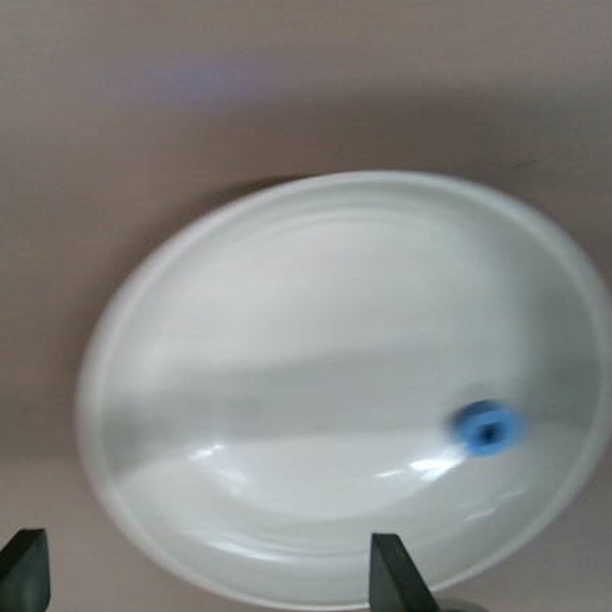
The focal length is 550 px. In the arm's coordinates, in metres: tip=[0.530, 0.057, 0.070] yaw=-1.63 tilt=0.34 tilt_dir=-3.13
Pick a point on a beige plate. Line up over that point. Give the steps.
Beige plate: pixel (331, 286)
Going straight down, the gripper lands at: (217, 413)
Gap right in the image ~ 0.044 m
Gap up in the image ~ 0.055 m
Image right, in the arm's axes = (cos(yaw), sin(yaw)) = (cos(-1.63), sin(-1.63)) = (-0.059, -0.998)
Image up, in the arm's axes = (-sin(yaw), cos(yaw)) = (0.998, -0.059)
Move = gap right * image right + gap up * image up = 0.044 * (-0.059, -0.998) + 0.055 * (0.998, -0.059) = (0.052, -0.047) m
Target = tip + move = (0.530, 0.057) + (0.052, -0.047) = (0.582, 0.010) m
Distance to move = sqrt(0.052**2 + (-0.047)**2) = 0.070 m
Lined up to begin with (within 0.02 m)? 0.070 >= 0.02, so no
